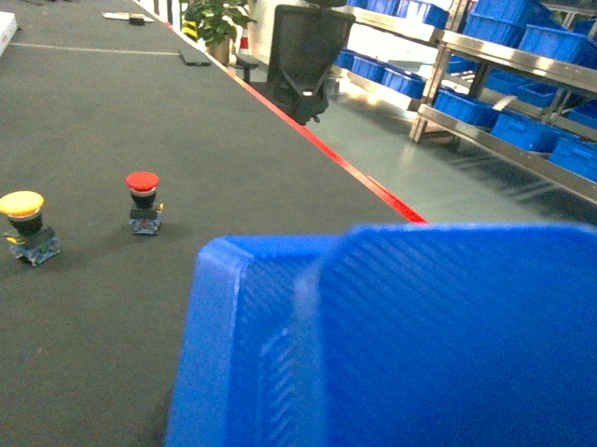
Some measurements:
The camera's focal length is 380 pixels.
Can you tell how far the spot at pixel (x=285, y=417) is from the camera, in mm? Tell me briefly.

Around 103 millimetres.

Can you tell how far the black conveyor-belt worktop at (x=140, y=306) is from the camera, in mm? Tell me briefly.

Around 405 millimetres.

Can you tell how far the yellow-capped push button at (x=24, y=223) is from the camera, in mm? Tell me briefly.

Around 397 millimetres.

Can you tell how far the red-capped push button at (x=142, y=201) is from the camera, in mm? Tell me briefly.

Around 474 millimetres.

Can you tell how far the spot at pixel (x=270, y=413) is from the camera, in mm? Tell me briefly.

Around 105 millimetres.

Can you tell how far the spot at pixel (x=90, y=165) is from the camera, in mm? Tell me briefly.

Around 637 millimetres.

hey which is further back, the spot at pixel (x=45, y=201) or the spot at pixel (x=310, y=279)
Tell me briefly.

The spot at pixel (x=45, y=201) is the more distant one.

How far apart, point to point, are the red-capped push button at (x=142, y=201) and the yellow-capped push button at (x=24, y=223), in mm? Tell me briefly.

Estimated: 123 millimetres.

